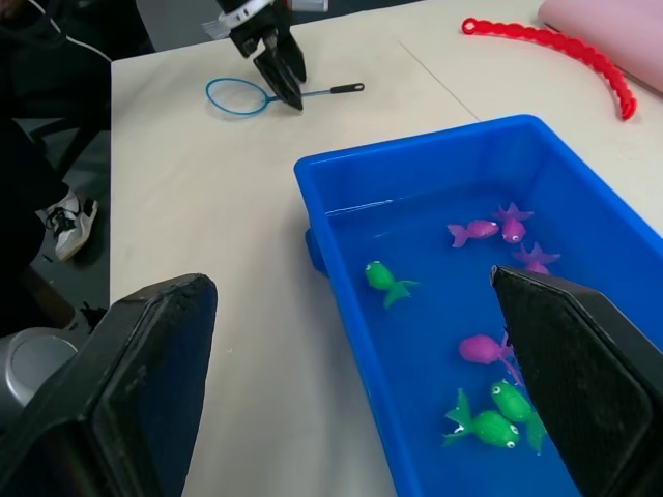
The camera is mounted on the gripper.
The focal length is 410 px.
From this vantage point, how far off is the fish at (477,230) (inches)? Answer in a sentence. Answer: The estimated depth of the fish at (477,230) from the camera is 12.2 inches.
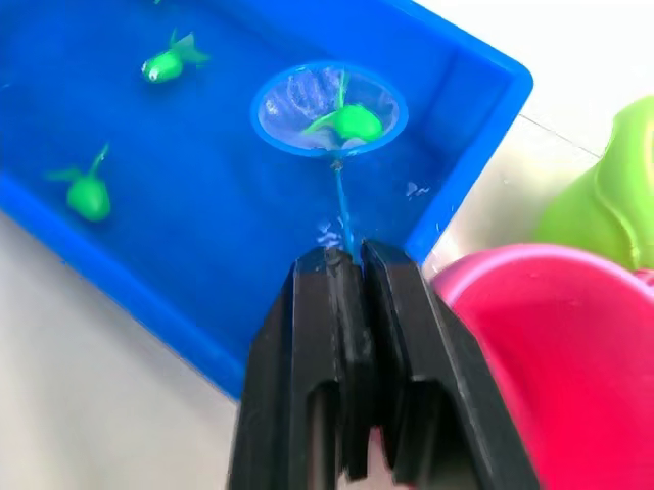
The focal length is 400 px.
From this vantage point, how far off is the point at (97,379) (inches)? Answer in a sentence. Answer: The estimated depth of the point at (97,379) from the camera is 7.8 inches.
